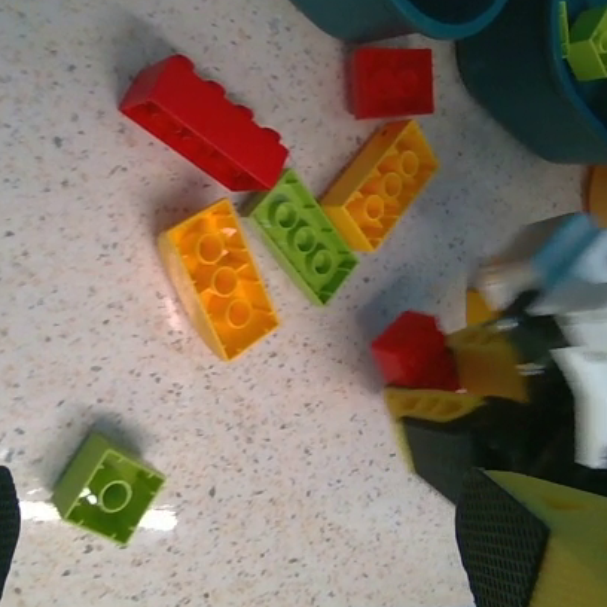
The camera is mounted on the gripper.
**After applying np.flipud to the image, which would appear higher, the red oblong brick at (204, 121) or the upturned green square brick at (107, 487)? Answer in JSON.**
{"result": "the upturned green square brick"}

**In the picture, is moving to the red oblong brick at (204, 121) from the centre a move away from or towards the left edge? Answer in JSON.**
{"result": "towards"}

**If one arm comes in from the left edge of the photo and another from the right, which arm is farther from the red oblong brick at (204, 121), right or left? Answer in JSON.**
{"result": "right"}

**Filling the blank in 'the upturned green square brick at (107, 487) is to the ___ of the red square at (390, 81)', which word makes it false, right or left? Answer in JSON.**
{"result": "right"}

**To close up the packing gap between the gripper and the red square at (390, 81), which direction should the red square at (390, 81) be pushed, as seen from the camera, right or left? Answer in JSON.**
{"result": "left"}

